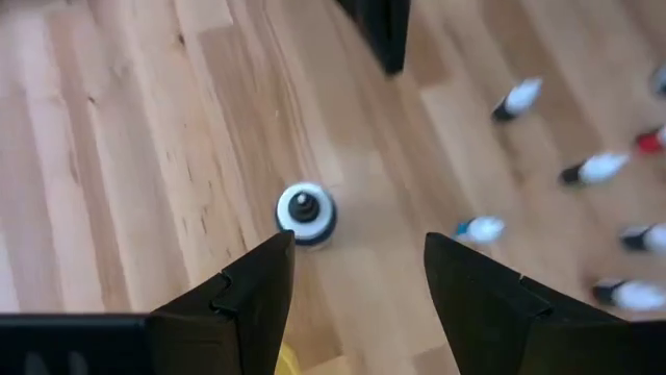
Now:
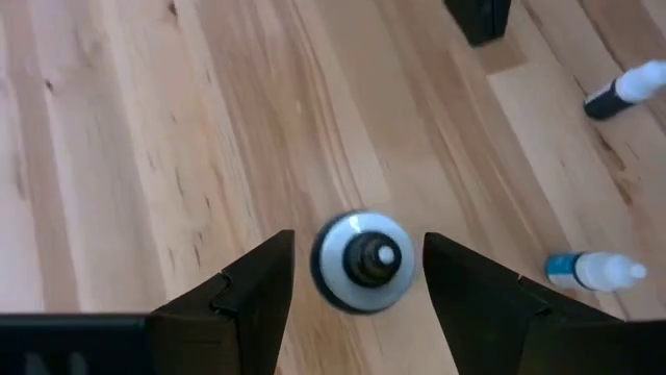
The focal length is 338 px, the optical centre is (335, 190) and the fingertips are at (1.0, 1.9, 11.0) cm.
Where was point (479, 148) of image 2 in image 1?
[410, 144]
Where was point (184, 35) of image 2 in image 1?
[190, 60]
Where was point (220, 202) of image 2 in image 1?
[219, 185]
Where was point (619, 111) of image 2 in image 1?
[517, 115]
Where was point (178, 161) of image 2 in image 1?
[188, 156]
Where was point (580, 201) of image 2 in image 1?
[482, 182]
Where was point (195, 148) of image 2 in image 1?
[200, 145]
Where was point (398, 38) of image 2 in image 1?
[352, 60]
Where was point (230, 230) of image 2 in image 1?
[227, 205]
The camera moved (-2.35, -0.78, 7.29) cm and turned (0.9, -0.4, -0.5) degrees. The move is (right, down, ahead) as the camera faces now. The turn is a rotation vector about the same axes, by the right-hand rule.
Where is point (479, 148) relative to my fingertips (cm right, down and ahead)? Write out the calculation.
In image 1: (410, 144)
Lens distortion: small
Corrected for the turn = (410, 144) rotated by (-0.9, 0.4, 0.5) degrees = (413, 150)
Disparity in x = 413 - 479 = -66 px
Pixels from centre = 413 - 335 = 78 px
Depth = (focal length · move right - pixels from centre · move ahead) / disparity = (338 · (-2.35) - 78 · 7.29) / (-66) = (-794.3 - 568.62) / (-66) = -1362.92 / (-66) = 20.7 cm
Right of the camera = (x - centre x) · depth / focal length = (479 - 335) · 20.7 / 338 = 8.8 cm
Down from the camera = (y - centre y) · depth / focal length = (148 - 190) · 20.7 / 338 = -2.6 cm
Offset = (right, down, depth) - fingertips = (8.8, -2.6, 20.7) - (1.0, 1.9, 11.0) = (7.8, -4.5, 9.7) cm
If I closed now, would that point be between the fingertips? no
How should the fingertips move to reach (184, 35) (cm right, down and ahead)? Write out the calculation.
In image 1: (190, 60)
Lens distortion: small
Corrected for the turn = (190, 60) rotated by (-0.9, 0.4, 0.5) degrees = (195, 65)
Disparity in y = 65 - 35 = 30 px
Pixels from centre = 65 - 190 = -125 px
Depth = (focal length · move down - pixels from centre · move ahead) / disparity = (338 · (-0.78) - (-125) · 7.29) / 30 = (-263.64 - (-911.25)) / 30 = 647.61 / 30 = 21.6 cm
Right of the camera = (x - centre x) · depth / focal length = (184 - 335) · 21.6 / 338 = -9.6 cm
Down from the camera = (y - centre y) · depth / focal length = (35 - 190) · 21.6 / 338 = -9.9 cm
Offset = (right, down, depth) - fingertips = (-9.6, -9.9, 21.6) - (1.0, 1.9, 11.0) = (-10.6, -11.8, 10.6) cm
If I closed now, would that point be between the fingertips? no
